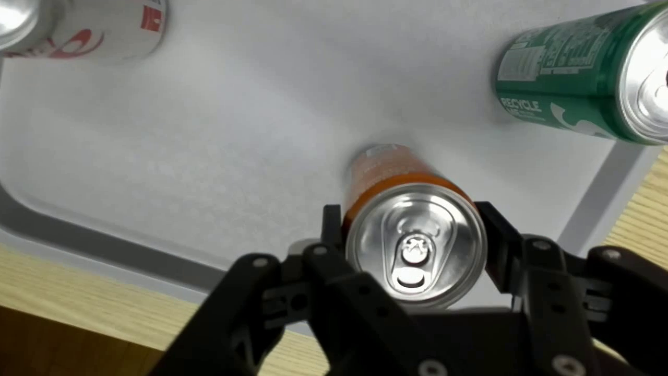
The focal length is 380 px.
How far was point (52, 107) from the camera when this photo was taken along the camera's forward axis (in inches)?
9.05

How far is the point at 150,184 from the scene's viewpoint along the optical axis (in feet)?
0.811

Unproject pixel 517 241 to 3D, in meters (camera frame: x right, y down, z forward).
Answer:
(0.062, 0.020, 0.132)

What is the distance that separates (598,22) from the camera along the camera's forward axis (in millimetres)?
163

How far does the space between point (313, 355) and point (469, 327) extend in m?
0.235

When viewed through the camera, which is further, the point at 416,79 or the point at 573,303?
the point at 416,79

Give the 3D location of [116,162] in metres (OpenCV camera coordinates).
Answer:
(-0.140, -0.014, 0.242)

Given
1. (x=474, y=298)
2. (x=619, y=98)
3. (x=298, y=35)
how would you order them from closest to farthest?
(x=619, y=98) < (x=298, y=35) < (x=474, y=298)

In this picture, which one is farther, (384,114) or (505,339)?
(384,114)

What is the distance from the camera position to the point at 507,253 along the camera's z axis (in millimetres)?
132

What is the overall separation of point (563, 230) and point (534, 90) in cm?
13.2

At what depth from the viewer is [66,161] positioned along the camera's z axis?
24.0 cm

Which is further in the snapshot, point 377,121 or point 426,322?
point 377,121

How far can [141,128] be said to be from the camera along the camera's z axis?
237 millimetres

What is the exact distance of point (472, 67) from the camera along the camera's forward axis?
0.784 feet

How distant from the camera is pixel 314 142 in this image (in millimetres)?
246

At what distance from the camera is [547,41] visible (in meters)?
0.190

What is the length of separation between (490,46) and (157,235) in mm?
248

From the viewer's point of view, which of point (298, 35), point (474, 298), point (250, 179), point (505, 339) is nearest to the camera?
point (505, 339)

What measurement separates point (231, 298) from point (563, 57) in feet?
0.565

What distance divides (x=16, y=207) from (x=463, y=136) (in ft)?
0.956

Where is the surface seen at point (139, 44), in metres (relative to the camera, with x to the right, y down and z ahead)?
(-0.102, -0.072, 0.197)

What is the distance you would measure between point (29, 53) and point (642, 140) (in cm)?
23.2
